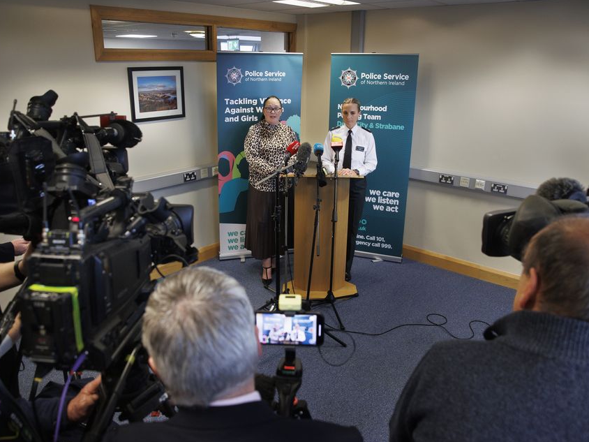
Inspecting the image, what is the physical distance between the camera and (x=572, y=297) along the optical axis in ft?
3.07

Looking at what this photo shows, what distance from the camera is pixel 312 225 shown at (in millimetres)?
3818

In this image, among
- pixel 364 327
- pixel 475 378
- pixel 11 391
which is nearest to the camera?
pixel 475 378

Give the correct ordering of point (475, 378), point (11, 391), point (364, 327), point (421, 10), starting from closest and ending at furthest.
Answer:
1. point (475, 378)
2. point (11, 391)
3. point (364, 327)
4. point (421, 10)

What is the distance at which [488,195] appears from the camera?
431cm

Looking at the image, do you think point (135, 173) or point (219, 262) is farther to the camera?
point (219, 262)

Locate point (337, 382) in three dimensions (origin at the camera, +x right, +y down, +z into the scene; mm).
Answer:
(277, 1043, 2958)

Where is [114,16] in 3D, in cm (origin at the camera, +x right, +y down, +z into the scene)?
(-141, -160, 363)

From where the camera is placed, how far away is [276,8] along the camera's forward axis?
4.52 meters

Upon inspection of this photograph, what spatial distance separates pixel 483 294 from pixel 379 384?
1.73 metres

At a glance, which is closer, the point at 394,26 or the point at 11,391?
the point at 11,391

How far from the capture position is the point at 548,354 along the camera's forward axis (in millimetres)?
909

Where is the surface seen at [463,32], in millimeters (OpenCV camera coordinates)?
(1550, -1732, 4206)

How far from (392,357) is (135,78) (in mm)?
3045

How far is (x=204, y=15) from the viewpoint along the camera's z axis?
14.1 ft

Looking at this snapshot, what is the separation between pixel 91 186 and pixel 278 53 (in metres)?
3.51

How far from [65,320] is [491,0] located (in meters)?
4.04

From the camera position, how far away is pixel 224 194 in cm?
463

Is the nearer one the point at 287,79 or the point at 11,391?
the point at 11,391

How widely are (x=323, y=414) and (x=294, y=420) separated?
189 cm

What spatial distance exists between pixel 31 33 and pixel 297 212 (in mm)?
2289

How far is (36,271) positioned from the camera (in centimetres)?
110

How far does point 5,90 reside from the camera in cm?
311
